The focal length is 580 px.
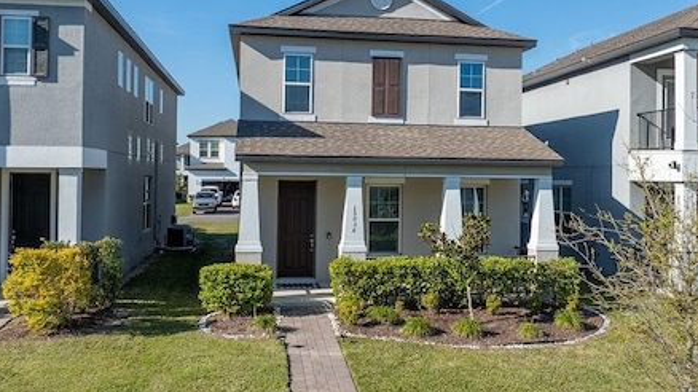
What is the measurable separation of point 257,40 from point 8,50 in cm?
546

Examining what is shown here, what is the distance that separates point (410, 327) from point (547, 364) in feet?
8.46

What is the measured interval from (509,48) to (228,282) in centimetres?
965

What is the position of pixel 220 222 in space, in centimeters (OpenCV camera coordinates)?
(-773, 156, 3605)

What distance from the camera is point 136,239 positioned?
1888 cm

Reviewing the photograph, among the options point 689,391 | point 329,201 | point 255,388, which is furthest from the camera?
point 329,201

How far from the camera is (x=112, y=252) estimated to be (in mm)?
12832

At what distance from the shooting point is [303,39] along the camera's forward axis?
15.2 metres

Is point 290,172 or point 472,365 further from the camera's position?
point 290,172

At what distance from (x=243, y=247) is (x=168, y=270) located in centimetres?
595

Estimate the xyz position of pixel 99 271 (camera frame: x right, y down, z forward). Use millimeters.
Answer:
(-5164, 1559, 12578)

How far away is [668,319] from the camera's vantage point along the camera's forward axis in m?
4.71

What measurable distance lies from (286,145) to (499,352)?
6955mm

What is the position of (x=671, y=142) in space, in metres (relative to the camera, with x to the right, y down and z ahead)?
(8.96, -1.48, 15.45)

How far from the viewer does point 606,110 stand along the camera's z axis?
668 inches

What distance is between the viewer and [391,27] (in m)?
15.7

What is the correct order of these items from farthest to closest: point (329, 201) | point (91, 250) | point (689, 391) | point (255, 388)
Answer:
point (329, 201) > point (91, 250) > point (255, 388) > point (689, 391)

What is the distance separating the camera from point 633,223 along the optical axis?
5.74 meters

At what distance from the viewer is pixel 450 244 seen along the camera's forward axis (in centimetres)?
1181

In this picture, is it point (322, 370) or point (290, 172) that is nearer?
point (322, 370)

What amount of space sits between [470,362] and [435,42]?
8981 mm

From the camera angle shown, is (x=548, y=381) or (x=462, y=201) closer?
(x=548, y=381)

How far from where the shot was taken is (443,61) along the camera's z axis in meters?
15.5
